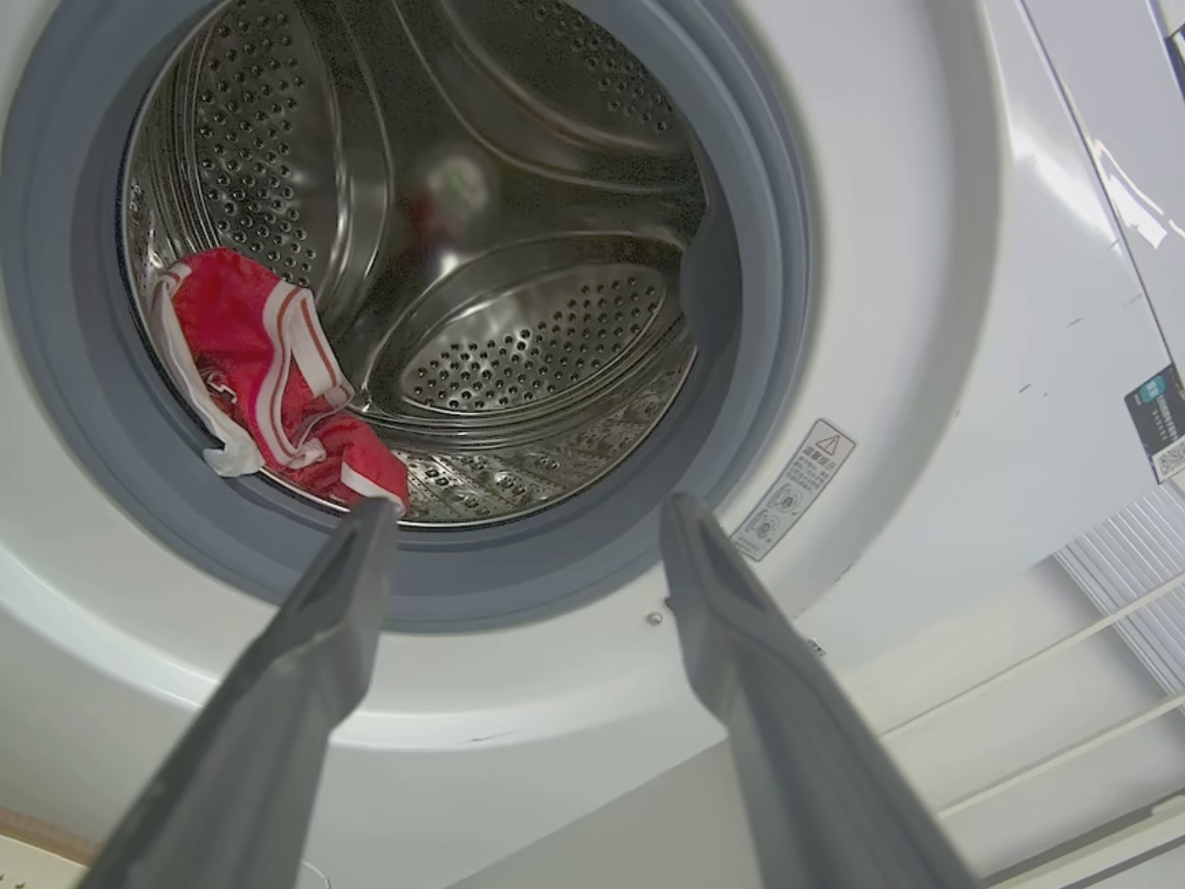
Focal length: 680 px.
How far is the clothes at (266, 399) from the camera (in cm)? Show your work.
True span ~ 8.8 cm
Opposite edges: (210, 430), (337, 361)
Span in the image = sqrt((337 - 210)**2 + (430 - 361)**2) = 145 px
Depth = focal length * true span / span in the image = 680 * 8.8 / 145 = 41.3 cm
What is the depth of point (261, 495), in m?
0.408
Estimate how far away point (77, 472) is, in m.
0.327
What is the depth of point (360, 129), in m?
0.593
